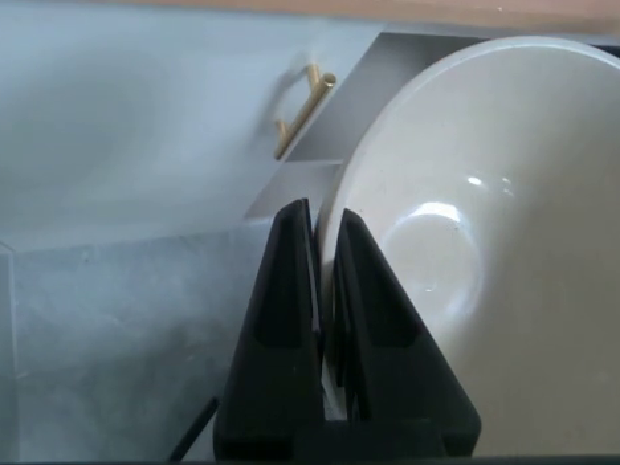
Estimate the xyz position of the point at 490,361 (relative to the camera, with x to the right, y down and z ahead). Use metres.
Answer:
(0.071, 0.051, 0.174)

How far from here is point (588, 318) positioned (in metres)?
0.170

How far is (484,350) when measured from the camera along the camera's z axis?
0.176 meters

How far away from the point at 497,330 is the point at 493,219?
0.148 ft

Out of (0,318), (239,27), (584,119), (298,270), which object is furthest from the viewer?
(0,318)

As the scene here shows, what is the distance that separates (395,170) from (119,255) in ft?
2.703

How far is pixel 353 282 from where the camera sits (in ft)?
0.300

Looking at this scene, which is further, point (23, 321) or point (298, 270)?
point (23, 321)

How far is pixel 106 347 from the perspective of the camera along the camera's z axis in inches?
32.33

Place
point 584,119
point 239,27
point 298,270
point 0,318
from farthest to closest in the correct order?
1. point 0,318
2. point 239,27
3. point 584,119
4. point 298,270

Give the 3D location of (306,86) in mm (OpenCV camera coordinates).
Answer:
(-3, -107, 318)

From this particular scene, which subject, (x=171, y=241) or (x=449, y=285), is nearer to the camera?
(x=449, y=285)

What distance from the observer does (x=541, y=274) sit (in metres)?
0.179

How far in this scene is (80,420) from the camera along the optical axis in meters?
0.784

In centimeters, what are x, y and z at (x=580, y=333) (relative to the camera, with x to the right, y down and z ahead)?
(10.4, 3.9, 17.0)

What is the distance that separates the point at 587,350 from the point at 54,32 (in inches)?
10.31

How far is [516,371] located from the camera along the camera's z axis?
171 millimetres

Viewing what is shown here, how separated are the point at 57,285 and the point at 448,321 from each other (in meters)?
0.836

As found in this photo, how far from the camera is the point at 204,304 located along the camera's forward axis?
90.9cm

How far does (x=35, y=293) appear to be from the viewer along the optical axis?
78.9cm

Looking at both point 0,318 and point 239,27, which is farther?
point 0,318

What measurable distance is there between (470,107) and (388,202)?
4.1cm

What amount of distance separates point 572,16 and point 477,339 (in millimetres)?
218
